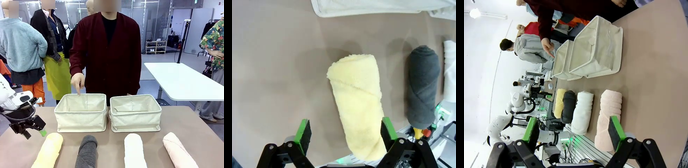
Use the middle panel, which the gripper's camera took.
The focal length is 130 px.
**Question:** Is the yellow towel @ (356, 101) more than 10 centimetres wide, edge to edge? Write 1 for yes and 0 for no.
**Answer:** 0

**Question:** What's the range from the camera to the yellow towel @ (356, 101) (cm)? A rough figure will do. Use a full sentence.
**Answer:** The yellow towel @ (356, 101) has a depth from the camera of 19 centimetres.

